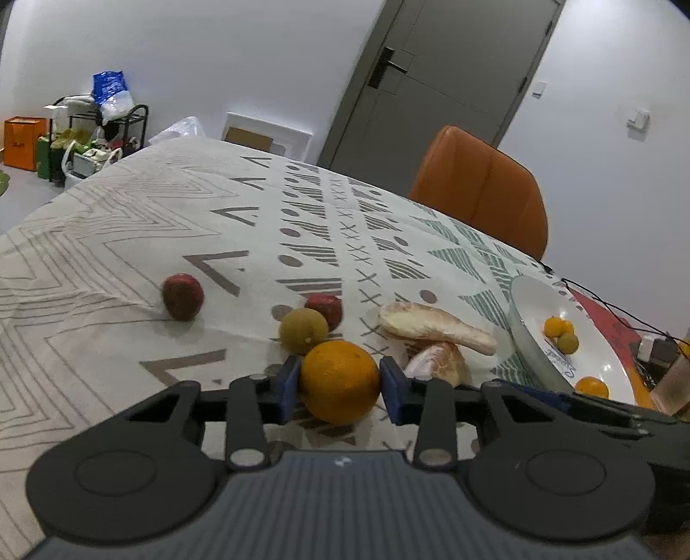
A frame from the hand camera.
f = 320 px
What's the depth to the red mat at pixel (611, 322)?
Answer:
54.9 centimeters
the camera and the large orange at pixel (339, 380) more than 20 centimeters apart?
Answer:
no
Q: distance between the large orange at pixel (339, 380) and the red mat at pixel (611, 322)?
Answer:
76.0 centimeters
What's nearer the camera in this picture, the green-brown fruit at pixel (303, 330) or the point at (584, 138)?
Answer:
the green-brown fruit at pixel (303, 330)
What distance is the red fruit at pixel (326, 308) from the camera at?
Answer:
19.7 centimeters
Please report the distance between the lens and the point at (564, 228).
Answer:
104.7 centimeters
